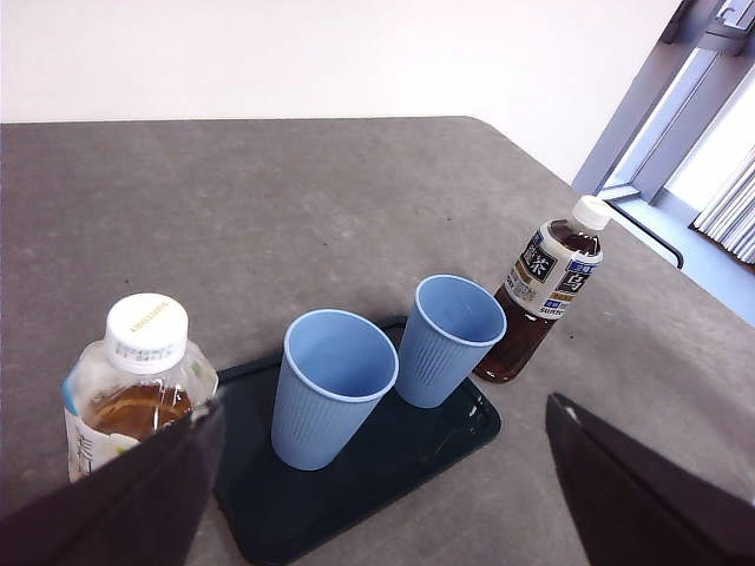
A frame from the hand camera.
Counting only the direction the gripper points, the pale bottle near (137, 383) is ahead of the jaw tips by 8.7 centimeters.
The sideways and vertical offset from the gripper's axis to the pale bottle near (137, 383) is 10.3 centimeters to the left and 4.5 centimeters down.
